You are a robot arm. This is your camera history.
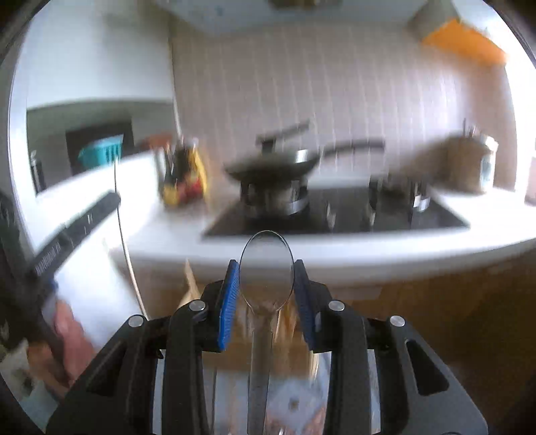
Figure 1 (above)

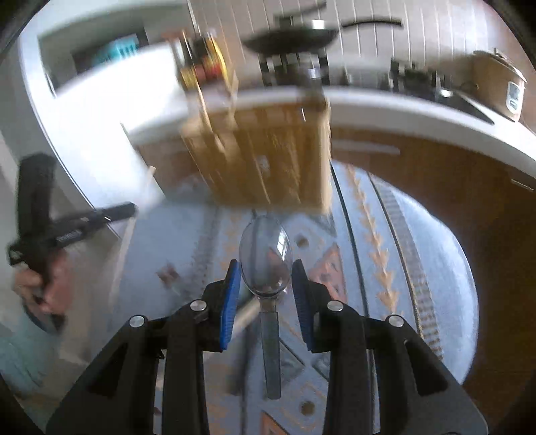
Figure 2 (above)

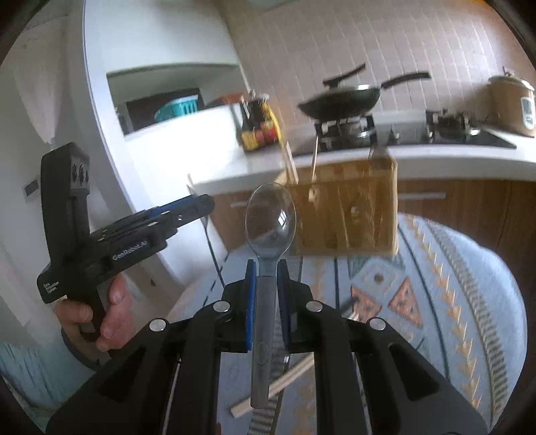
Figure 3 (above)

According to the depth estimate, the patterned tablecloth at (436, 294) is 19.4cm from the camera.
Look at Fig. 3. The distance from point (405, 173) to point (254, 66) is 97.9cm.
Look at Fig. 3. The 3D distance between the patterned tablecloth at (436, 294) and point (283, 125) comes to 105.2cm.
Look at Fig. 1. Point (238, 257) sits 41.8cm from the camera.
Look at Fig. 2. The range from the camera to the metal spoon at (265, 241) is 12.5cm.
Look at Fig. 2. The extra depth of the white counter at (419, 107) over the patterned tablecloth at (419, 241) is 4.4cm.
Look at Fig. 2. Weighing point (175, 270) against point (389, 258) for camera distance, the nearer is point (389, 258).
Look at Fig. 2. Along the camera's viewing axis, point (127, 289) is 26.6cm out.
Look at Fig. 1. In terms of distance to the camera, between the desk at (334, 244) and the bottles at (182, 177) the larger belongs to the bottles.
